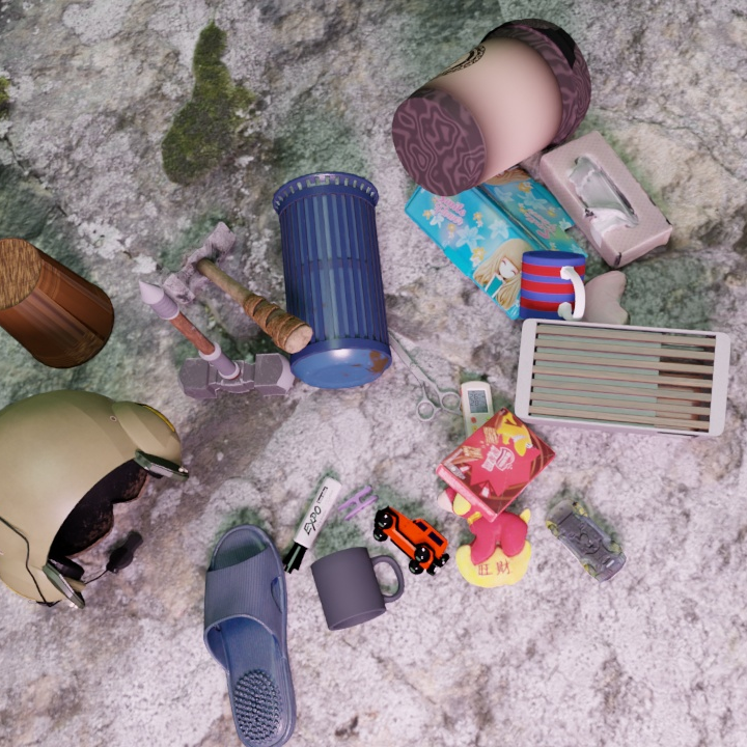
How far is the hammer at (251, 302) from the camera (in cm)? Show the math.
Edges: (191, 253), (292, 353)
Actual size across the line of sight: about 18.1 cm
Size in the image = sqrt((292 - 191)^2 + (353 - 253)^2) = 142 px
Focal length: about 950 px
Depth = focal length * actual size / size in the image = 950 * 18.1 / 142 = 121.1 cm
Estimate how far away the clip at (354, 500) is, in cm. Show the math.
Edges: (338, 510), (372, 488)
Actual size across the line of sight: about 5.0 cm
Size in the image = sqrt((372 - 338)^2 + (510 - 488)^2) = 40 px
Depth = focal length * actual size / size in the image = 950 * 5.0 / 40 = 118.8 cm
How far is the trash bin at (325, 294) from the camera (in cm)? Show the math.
Edges: (322, 172), (341, 388)
Actual size across the line of sight: about 27.8 cm
Size in the image = sqrt((341 - 322)^2 + (388 - 172)^2) = 217 px
Depth = focal length * actual size / size in the image = 950 * 27.8 / 217 = 121.7 cm
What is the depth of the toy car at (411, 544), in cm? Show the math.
Edges: (378, 510), (441, 566)
Actual size across the line of sight: about 10.1 cm
Size in the image = sqrt((441 - 378)^2 + (566 - 510)^2) = 84 px
Depth = focal length * actual size / size in the image = 950 * 10.1 / 84 = 114.2 cm
